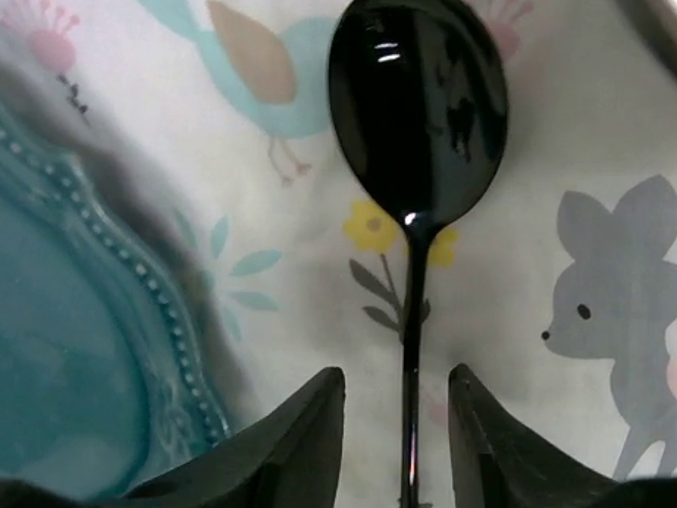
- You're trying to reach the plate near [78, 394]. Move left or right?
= left
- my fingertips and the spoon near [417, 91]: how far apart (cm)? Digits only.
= 7.0
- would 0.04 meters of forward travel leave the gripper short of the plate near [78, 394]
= No
